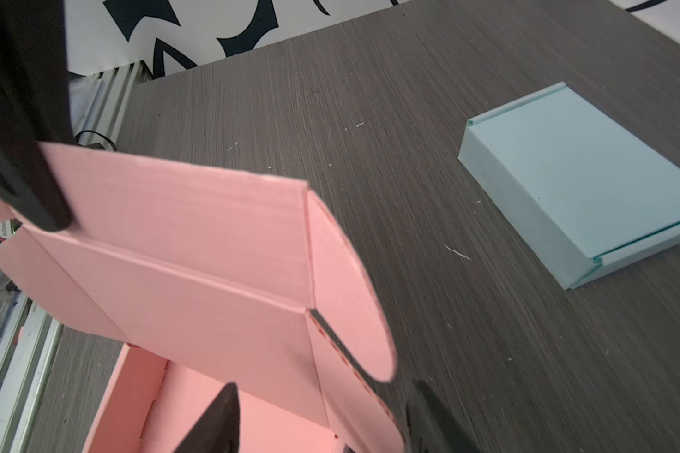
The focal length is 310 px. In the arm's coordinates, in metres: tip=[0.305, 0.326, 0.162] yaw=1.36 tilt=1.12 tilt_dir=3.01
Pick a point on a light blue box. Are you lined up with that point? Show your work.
Light blue box: pixel (596, 200)
Where the gripper would land if it went straight down: (329, 405)
Offset right in the image ≈ 0.187 m
Offset up in the image ≈ 0.128 m
Image right, in the arm's axes = (cos(yaw), sin(yaw)) = (cos(1.36), sin(1.36)) = (0.209, 0.978)
Image up, in the arm's axes = (-sin(yaw), cos(yaw)) = (-0.978, 0.209)
Move = offset right * image right + offset up * image up = 0.187 * (0.209, 0.978) + 0.128 * (-0.978, 0.209) = (-0.086, 0.210) m
New position = tip + move = (0.305, 0.326) + (-0.086, 0.210) = (0.219, 0.536) m
Length of the move = sqrt((-0.086)^2 + 0.210^2) = 0.227 m
Lined up (within 0.02 m)? 0.227 >= 0.02, so no
